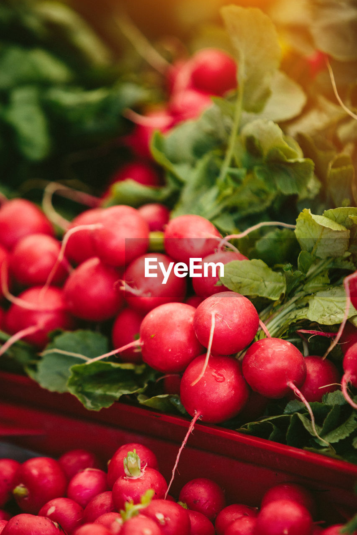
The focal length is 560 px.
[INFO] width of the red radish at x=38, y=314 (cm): 3
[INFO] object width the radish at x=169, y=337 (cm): 3
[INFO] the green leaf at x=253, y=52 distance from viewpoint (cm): 27
